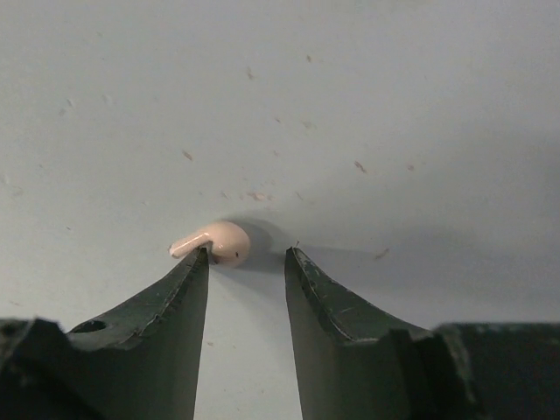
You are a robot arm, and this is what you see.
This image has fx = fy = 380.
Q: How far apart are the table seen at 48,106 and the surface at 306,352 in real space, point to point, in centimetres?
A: 11.7cm
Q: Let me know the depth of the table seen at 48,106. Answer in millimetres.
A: 125mm
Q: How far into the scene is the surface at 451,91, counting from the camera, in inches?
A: 5.1in
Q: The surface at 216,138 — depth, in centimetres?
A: 13.2cm
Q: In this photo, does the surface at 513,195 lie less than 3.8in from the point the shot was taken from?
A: no
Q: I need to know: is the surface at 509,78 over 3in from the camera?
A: yes
